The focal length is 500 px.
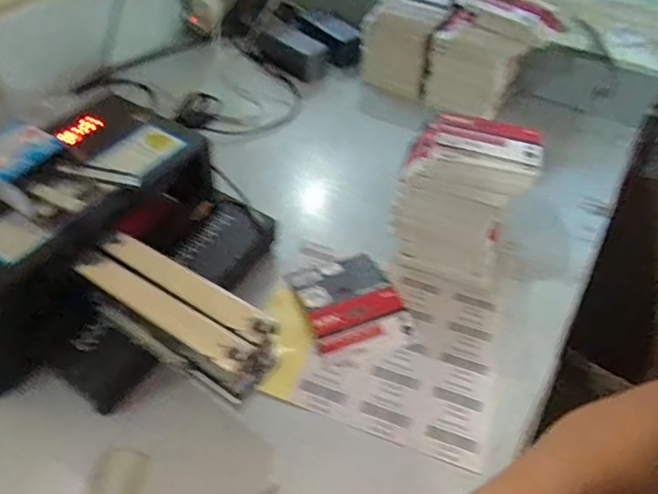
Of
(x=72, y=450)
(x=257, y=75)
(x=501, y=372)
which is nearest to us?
(x=72, y=450)

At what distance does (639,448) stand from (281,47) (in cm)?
76.9

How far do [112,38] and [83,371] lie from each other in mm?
592

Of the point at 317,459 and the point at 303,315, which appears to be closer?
the point at 317,459

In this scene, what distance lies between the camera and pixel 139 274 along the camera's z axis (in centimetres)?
41.8

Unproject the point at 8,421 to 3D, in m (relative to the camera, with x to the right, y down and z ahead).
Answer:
(-0.275, 0.149, 0.412)

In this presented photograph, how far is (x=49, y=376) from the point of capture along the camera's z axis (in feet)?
1.41

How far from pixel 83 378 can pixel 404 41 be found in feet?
2.20

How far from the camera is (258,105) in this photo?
31.49 inches

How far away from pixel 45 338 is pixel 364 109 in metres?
0.56

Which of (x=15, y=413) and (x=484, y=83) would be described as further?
(x=484, y=83)

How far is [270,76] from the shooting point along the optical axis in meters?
0.86

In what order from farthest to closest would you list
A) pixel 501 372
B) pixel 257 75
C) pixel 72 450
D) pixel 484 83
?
pixel 257 75 → pixel 484 83 → pixel 501 372 → pixel 72 450

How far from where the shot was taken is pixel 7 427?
410 millimetres

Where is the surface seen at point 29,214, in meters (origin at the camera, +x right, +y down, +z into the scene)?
(-0.267, -0.029, 0.429)

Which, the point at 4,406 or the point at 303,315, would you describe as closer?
the point at 4,406

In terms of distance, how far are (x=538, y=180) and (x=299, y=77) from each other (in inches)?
18.71

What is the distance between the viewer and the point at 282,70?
2.824ft

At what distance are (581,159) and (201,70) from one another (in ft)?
1.99

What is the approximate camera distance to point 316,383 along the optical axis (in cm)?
48.0

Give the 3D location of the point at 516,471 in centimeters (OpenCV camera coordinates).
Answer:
(12.2, 14.7, 33.8)

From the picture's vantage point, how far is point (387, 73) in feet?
2.81

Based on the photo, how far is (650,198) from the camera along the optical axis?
3.216ft
